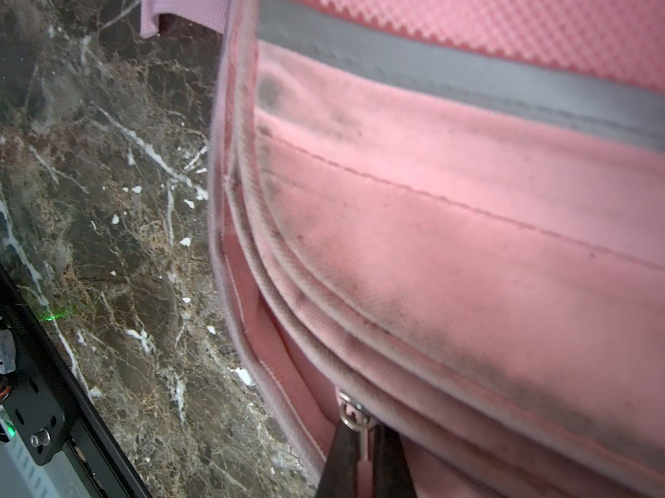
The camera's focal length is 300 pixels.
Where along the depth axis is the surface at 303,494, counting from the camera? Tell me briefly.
17.5 centimetres or so.

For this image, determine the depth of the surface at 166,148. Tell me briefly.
About 20.9 centimetres from the camera.

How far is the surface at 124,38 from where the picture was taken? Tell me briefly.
22.1 centimetres or so.

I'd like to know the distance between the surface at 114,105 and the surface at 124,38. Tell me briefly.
Best guess: 4.1 centimetres.

